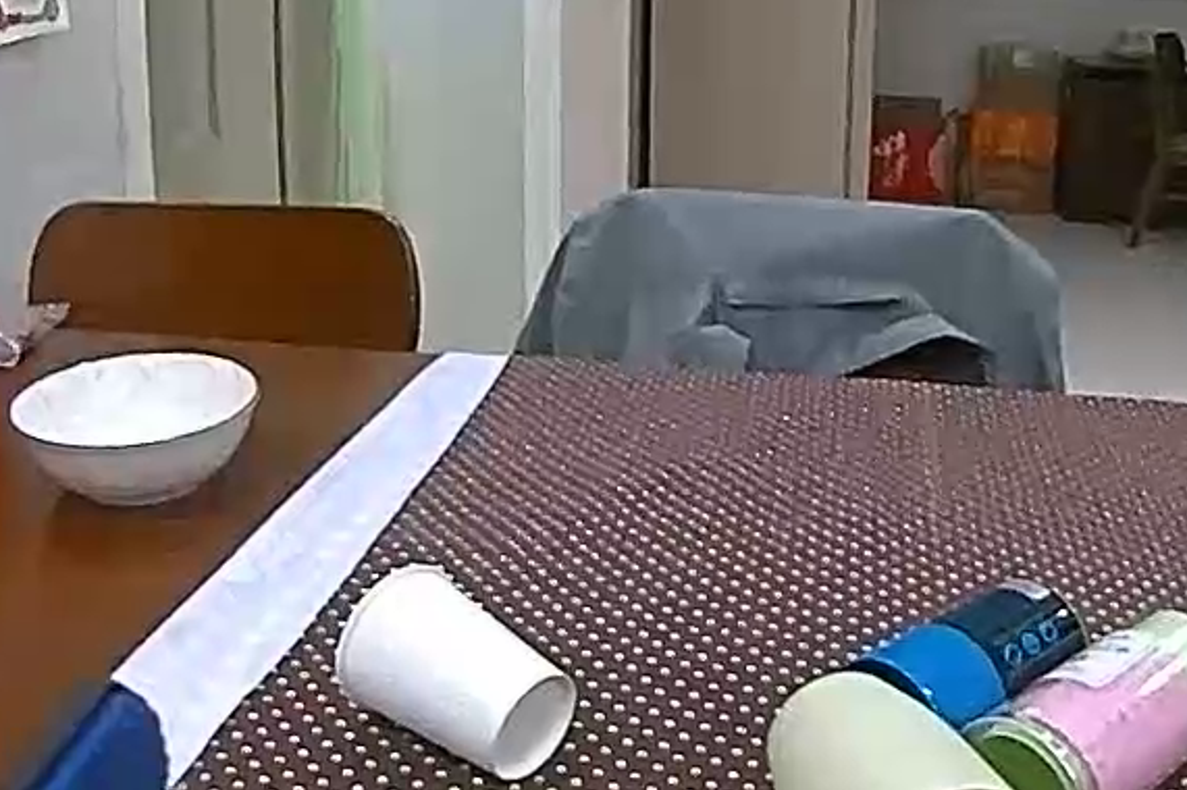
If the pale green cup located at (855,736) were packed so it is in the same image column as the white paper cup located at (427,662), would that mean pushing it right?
no
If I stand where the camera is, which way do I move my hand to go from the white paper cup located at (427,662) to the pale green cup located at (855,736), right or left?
right
